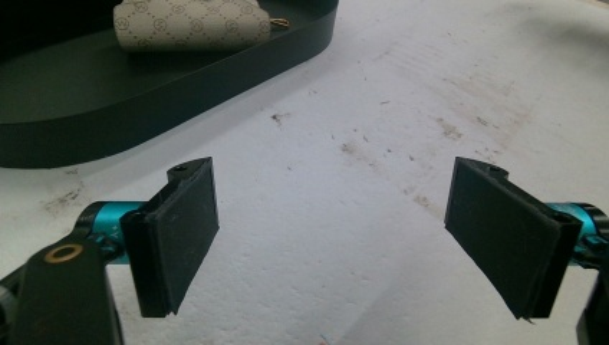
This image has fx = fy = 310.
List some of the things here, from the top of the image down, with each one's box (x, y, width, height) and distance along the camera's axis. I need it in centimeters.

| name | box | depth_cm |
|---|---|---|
| beige patterned pouch | [113, 0, 157, 52] | 21.3 |
| dark green tray | [0, 0, 338, 168] | 19.3 |

